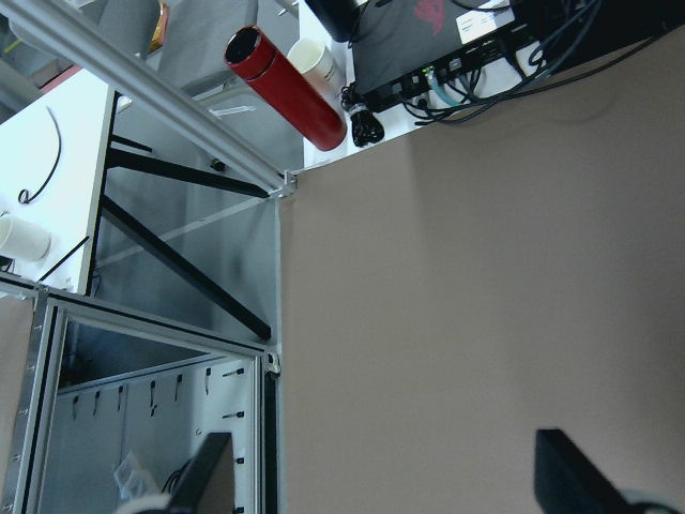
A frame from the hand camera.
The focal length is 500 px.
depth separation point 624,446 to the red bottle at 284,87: 21 centimeters.
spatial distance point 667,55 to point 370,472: 57 centimeters.
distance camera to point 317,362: 65 centimeters.
